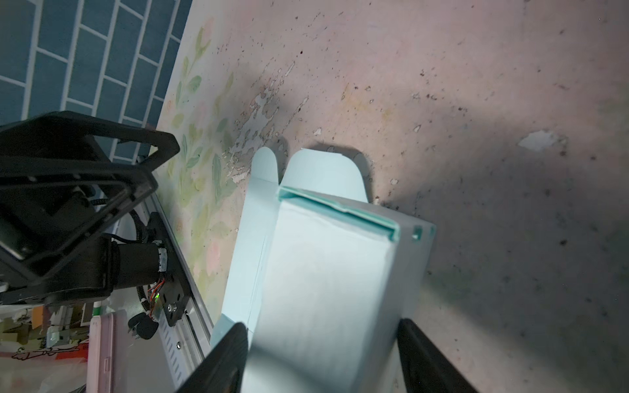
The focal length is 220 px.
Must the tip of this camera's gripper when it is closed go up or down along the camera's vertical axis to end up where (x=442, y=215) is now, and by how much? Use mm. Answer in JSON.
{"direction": "up", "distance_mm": 45}

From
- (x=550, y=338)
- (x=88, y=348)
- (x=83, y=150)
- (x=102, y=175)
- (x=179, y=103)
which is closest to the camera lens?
(x=550, y=338)

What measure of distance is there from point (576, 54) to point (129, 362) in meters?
0.71

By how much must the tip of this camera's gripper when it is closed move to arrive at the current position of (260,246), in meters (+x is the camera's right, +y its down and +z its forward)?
(-0.060, -0.011, 0.136)

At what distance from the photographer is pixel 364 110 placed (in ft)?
0.58

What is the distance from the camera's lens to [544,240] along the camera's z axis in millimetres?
109

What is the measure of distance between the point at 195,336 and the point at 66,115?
27.0 centimetres

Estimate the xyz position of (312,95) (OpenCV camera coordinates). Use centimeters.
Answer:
(-0.7, -9.7, 21.0)

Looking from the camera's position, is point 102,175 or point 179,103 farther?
point 179,103

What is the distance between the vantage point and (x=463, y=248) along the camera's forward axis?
129mm

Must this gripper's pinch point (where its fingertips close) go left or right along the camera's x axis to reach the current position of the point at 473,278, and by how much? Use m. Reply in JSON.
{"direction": "right", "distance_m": 0.087}

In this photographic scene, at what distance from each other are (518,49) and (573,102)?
0.04 meters

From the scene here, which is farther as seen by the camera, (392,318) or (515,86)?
(515,86)

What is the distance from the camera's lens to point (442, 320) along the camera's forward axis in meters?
0.13

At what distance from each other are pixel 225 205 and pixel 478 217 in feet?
0.87

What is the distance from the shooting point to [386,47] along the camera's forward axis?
0.554ft

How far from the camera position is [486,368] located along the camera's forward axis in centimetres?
11.8

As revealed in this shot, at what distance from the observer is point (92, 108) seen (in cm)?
45.0

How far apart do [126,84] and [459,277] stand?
2.139 ft

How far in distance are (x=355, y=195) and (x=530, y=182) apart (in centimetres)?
10.0

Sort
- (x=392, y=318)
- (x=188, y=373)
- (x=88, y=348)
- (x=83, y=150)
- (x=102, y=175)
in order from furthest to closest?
(x=88, y=348) > (x=188, y=373) > (x=83, y=150) > (x=102, y=175) > (x=392, y=318)

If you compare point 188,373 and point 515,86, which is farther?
point 188,373

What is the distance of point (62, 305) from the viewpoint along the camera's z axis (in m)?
0.27

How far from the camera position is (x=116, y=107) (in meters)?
0.47

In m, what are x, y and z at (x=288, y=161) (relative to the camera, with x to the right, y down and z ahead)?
(-0.031, -0.040, 0.219)

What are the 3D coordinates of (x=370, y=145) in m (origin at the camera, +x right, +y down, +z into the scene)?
(0.039, -0.042, 0.169)

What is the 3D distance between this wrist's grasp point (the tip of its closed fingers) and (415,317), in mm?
78
